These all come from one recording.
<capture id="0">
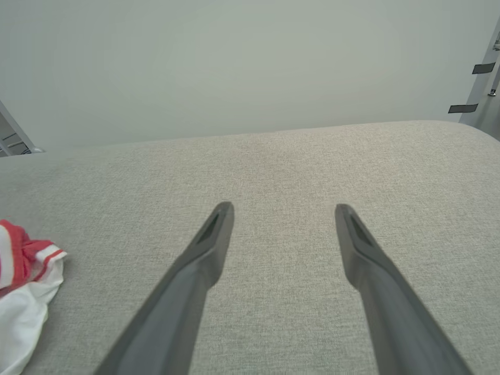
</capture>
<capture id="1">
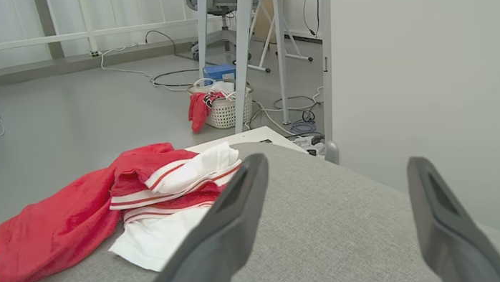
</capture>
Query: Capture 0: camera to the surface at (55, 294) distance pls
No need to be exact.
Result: 9 inches
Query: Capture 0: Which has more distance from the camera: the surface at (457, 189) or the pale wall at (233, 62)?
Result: the pale wall at (233, 62)
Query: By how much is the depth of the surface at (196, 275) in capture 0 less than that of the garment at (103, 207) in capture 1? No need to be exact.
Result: 15 inches
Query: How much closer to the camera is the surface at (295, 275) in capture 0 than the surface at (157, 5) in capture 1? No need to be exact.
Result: 115 inches
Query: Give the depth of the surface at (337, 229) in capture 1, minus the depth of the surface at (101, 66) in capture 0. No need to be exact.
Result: -9 inches
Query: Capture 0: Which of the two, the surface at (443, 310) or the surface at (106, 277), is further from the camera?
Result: the surface at (106, 277)
